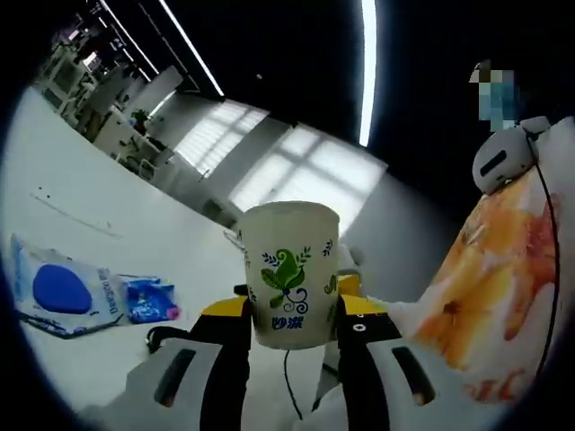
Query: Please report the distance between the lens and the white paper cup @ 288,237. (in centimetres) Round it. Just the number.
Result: 9
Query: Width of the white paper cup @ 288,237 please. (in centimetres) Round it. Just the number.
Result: 5
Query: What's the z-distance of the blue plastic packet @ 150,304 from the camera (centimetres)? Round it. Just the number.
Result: 24
